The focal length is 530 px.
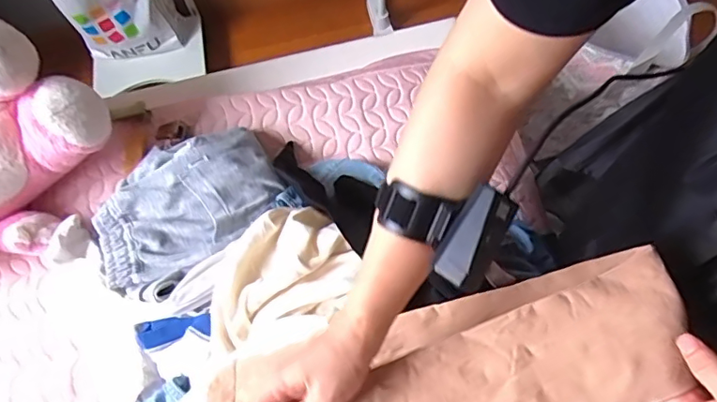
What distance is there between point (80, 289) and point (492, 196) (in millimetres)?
609

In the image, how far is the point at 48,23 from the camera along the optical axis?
146.8cm

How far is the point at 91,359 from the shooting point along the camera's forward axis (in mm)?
698

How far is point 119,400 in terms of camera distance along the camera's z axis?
66.3cm

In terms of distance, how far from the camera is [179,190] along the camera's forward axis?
2.375 feet

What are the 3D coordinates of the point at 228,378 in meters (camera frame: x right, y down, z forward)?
(-0.140, 0.191, 0.572)

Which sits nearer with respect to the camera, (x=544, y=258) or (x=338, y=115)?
(x=544, y=258)

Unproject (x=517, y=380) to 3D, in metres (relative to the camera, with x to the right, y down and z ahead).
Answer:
(0.119, 0.135, 0.394)

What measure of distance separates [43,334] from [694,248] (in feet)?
2.548

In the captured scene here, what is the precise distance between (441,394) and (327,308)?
230 millimetres

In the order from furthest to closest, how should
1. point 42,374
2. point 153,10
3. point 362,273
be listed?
point 153,10 → point 42,374 → point 362,273

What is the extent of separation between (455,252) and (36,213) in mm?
663

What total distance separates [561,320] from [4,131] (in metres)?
0.715

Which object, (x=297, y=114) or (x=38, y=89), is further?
(x=297, y=114)

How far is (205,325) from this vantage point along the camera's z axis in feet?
2.130

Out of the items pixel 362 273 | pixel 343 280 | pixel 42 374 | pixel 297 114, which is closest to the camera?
pixel 362 273

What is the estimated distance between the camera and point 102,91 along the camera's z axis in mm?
1422

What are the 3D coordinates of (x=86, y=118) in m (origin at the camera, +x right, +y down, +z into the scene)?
(-0.346, -0.105, 0.678)

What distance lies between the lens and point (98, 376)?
2.254 feet

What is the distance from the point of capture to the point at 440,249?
36.0 centimetres

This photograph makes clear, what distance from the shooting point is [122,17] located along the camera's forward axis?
4.166 feet

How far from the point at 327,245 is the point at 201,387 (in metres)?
0.220

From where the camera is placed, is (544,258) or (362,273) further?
(544,258)
